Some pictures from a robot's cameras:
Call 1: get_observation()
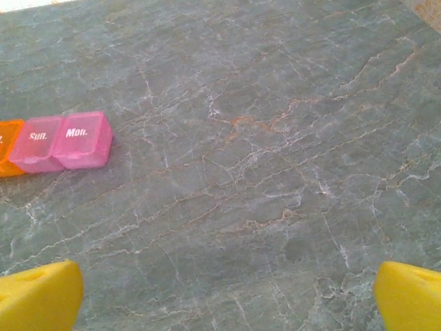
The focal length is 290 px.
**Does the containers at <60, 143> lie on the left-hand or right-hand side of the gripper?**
The side of the gripper that the containers at <60, 143> is on is the left.

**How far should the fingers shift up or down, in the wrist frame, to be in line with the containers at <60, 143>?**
In the wrist view, the vertical jog that puts the tool tip in line with the containers at <60, 143> is 0.3 cm up.

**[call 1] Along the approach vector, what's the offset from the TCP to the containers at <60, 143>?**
For the fingertips to be even with the containers at <60, 143>, the arm must advance 10.9 cm.

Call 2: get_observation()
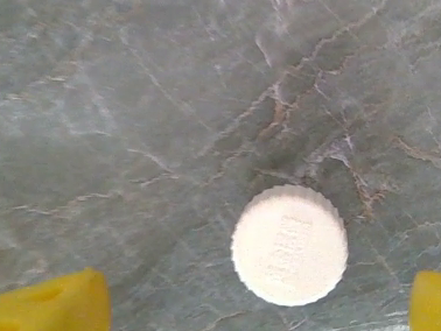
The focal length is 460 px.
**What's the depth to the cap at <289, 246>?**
In camera coordinates, the cap at <289, 246> has a depth of 16.0 cm.

